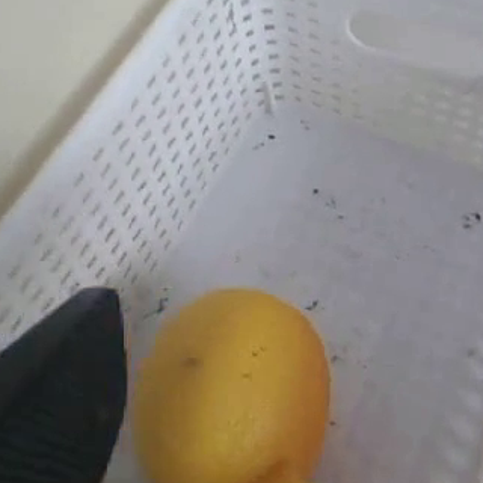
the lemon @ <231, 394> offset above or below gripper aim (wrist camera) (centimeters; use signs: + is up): -6.2
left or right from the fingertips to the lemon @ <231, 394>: left
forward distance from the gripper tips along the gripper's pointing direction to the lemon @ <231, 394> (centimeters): 6.3
